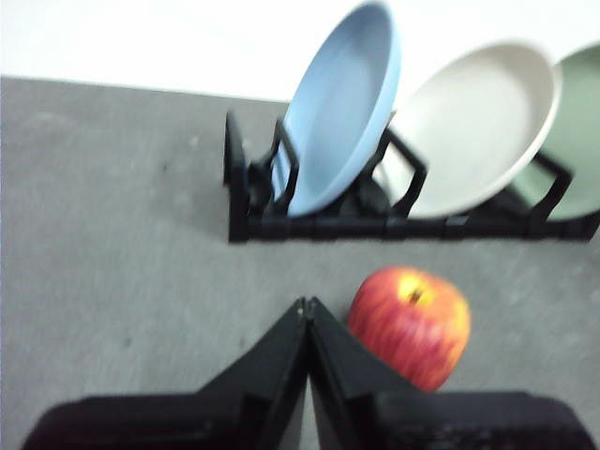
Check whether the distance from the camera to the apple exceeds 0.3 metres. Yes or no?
no

